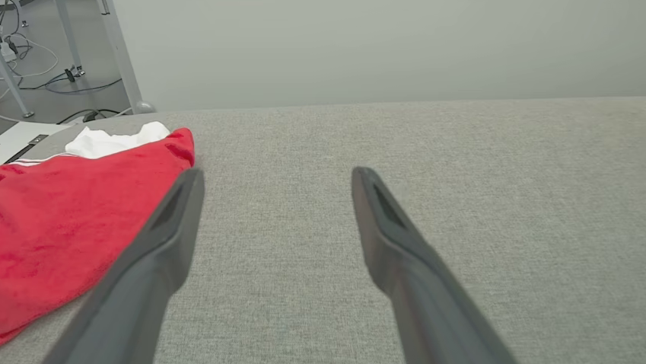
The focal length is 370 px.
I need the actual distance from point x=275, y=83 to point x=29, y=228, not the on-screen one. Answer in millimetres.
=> Around 517 millimetres.
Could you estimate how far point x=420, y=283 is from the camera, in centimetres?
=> Around 7.5 centimetres.
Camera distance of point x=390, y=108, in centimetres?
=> Around 45.9 centimetres.
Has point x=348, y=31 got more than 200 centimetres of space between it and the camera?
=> No.
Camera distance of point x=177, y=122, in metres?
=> Around 0.430 metres.
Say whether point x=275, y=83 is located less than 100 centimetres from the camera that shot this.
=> Yes.
